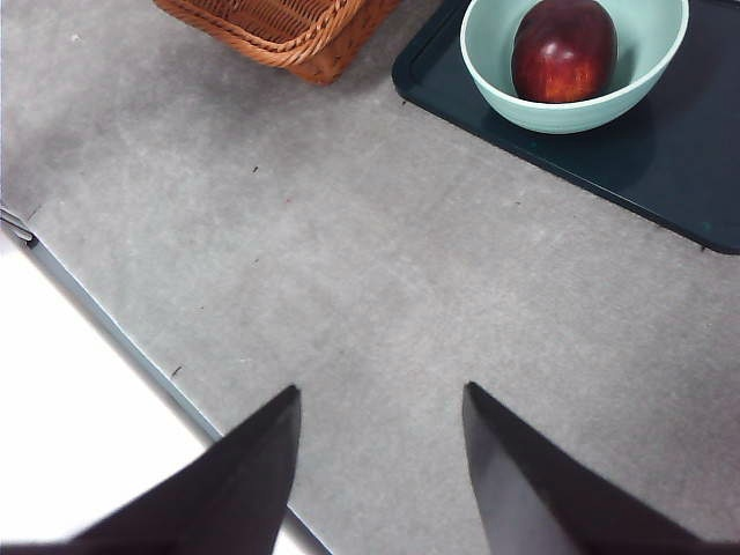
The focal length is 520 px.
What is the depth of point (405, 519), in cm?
27.8
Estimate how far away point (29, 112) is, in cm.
50.4
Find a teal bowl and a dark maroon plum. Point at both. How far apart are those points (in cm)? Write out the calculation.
Teal bowl: pixel (574, 110), depth ≈ 27.9 cm
Dark maroon plum: pixel (564, 50), depth ≈ 28.9 cm
Gap across the image ≈ 3.6 cm
Depth gap = 28.9 − 27.9 = 1.0 cm
Distance = √(gap across the image² + depth gap²) = √(3.6² + 1.0²) = 3.7 cm
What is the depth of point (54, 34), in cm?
54.2
